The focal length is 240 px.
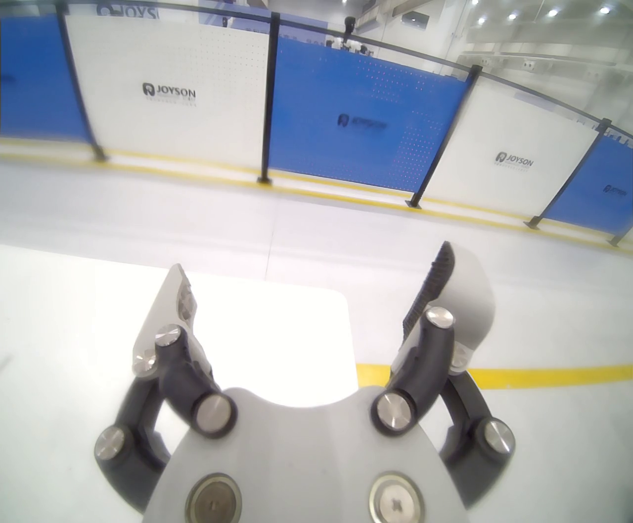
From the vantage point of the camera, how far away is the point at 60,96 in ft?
5.270

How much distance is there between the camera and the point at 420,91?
1705 mm

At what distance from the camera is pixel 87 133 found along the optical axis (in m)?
1.807

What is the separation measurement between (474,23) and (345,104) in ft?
3.451

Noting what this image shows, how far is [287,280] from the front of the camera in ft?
4.294

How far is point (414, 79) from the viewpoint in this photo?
165.7 centimetres

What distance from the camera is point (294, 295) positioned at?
467mm

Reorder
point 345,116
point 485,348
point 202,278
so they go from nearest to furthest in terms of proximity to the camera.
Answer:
point 202,278, point 485,348, point 345,116

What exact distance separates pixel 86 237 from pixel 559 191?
3903 millimetres

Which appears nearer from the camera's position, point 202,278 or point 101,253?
point 202,278

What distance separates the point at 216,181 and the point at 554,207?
3.331 meters

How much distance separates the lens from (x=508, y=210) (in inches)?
93.54

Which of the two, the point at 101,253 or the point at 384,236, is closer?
the point at 101,253

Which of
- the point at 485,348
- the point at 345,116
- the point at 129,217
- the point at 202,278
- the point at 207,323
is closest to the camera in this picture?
the point at 207,323

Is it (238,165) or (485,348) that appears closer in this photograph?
(485,348)

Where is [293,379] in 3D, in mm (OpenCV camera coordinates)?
(-27, 198, 351)

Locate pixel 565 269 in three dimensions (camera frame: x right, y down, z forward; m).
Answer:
(2.141, 0.194, 1.850)

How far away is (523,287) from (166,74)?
290.9cm

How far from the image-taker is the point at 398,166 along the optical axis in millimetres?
2061

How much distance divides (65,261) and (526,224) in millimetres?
3319

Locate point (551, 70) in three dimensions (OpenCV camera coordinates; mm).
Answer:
(1832, -1339, 1613)

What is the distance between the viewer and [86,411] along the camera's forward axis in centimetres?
27.3

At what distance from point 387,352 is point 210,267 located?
100.7cm
